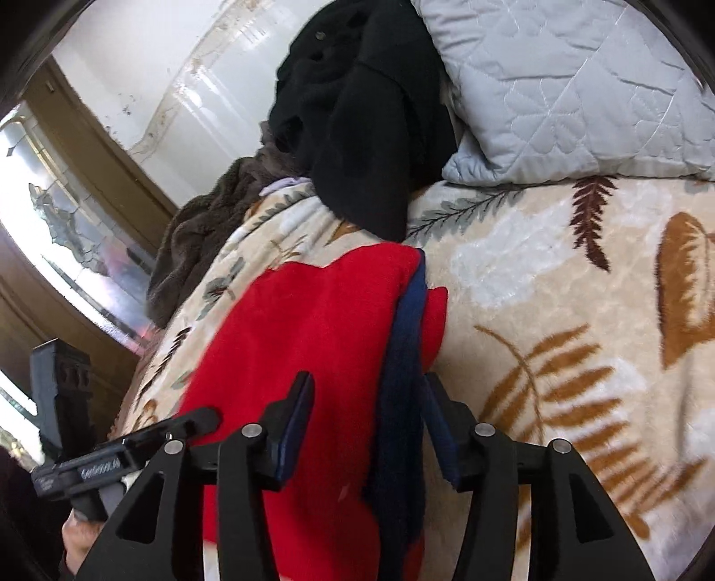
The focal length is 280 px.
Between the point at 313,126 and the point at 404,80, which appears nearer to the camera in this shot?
the point at 404,80

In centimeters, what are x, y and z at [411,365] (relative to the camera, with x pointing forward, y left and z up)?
(14.2, -2.6, -3.2)

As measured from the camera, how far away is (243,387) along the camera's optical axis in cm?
17.9

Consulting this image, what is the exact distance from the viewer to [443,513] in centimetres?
11.8

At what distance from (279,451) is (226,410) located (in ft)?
0.415

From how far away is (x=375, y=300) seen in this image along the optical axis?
0.165 m

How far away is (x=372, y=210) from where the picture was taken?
0.935ft

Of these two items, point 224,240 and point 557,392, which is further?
point 224,240

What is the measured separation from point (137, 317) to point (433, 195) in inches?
42.35

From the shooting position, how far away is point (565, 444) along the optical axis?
0.063 metres

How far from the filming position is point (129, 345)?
2.455 ft

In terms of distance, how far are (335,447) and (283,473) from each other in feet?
0.177

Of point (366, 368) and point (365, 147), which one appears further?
point (365, 147)

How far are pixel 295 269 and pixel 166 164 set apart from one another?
112.2cm

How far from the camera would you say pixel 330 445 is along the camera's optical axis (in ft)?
0.384

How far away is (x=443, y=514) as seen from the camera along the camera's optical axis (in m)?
0.117

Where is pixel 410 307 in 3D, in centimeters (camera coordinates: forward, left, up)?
(16.5, -2.8, -0.1)

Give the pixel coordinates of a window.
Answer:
(67, 233)
